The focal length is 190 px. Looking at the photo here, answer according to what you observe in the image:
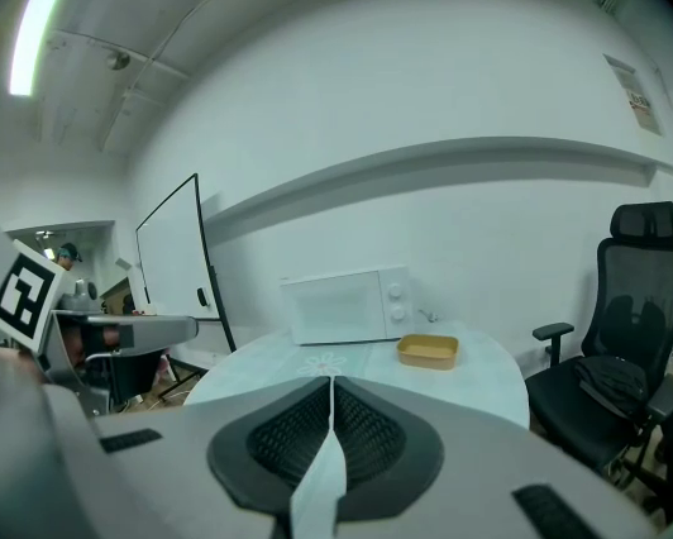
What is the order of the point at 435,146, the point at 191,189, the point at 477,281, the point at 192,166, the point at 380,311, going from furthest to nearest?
the point at 192,166 > the point at 191,189 > the point at 477,281 > the point at 435,146 > the point at 380,311

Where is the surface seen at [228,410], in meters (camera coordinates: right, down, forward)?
(-0.042, 0.053, 0.056)

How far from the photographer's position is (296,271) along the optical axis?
113.6 centimetres

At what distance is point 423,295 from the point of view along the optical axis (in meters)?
0.899

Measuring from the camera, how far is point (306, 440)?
69 mm

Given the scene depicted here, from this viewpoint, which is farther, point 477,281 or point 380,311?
point 477,281

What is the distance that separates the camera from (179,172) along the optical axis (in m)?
1.243

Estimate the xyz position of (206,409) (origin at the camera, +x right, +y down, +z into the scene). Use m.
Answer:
(-0.050, 0.052, 0.053)

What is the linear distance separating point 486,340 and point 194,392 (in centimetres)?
92.7

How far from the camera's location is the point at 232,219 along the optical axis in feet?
4.206

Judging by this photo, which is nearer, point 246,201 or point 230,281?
point 246,201

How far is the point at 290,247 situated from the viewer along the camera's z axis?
3.722 feet

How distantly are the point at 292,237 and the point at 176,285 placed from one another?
3.068 feet

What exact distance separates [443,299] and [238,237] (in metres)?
1.348

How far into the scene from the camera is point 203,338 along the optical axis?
158.2 cm

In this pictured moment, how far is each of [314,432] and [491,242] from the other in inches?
40.56

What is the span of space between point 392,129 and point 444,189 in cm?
35.9

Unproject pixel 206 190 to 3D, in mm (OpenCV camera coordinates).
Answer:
(-879, -556, 1129)

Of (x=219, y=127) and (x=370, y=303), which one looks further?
(x=219, y=127)

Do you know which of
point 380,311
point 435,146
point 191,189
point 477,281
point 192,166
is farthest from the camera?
point 192,166

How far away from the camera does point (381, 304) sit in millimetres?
596

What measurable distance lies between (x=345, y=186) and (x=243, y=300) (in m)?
1.058

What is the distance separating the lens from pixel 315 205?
104.9cm
